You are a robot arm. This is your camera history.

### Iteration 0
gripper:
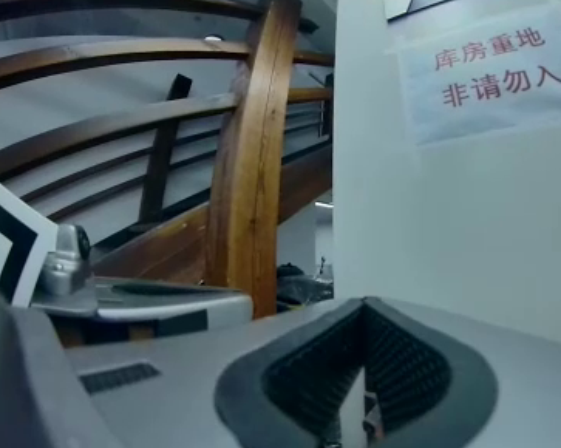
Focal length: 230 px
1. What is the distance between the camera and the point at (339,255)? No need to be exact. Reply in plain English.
The point at (339,255) sits 15 inches from the camera.
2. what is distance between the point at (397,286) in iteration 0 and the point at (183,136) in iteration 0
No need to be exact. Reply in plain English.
Measured in 3D, the distance from the point at (397,286) in iteration 0 to the point at (183,136) in iteration 0 is 80 inches.
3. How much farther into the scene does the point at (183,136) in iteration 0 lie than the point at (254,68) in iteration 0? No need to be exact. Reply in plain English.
How much farther the point at (183,136) in iteration 0 is than the point at (254,68) in iteration 0 from the camera: 50 inches.

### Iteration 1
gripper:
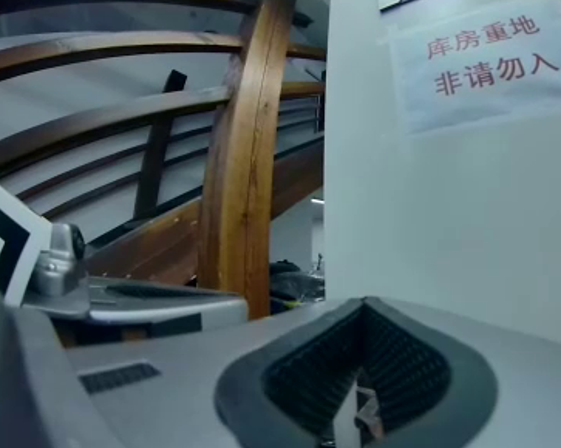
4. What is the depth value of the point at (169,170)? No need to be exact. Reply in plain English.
Looking through the camera, the point at (169,170) is about 73 inches away.
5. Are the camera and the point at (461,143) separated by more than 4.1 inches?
Yes.
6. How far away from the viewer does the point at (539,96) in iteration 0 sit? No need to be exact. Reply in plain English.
The camera is separated from the point at (539,96) in iteration 0 by 6 inches.
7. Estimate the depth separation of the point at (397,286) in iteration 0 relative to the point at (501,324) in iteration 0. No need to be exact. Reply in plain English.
The difference in camera distance, the point at (397,286) in iteration 0 minus the point at (501,324) in iteration 0, is 4 inches.
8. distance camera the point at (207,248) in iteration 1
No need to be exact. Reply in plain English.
The point at (207,248) in iteration 1 has a depth from the camera of 26 inches.
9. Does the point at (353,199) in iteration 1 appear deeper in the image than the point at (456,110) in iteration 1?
Yes.
